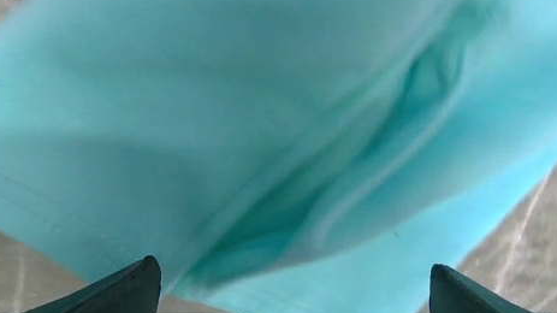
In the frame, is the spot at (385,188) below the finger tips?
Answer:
no
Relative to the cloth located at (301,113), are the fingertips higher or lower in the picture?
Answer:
lower
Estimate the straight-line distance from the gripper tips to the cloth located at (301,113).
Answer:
2.3 in
